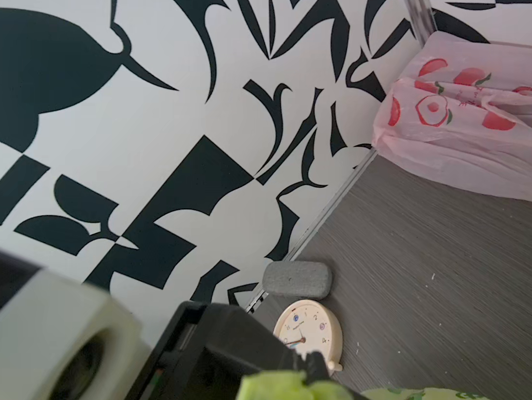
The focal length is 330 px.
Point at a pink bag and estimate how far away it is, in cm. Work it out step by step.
Position in the image: (484, 122)
Edges: (485, 193), (511, 46)
Span in pixels = sqrt((511 - 485)^2 + (193 - 46)^2) = 149 px
Actual span: about 24.4 cm
Distance from the camera = focal length * actual span / span in pixels = 330 * 24.4 / 149 = 54.0 cm
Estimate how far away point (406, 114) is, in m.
0.648
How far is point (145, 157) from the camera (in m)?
0.503
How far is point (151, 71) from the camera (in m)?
0.464
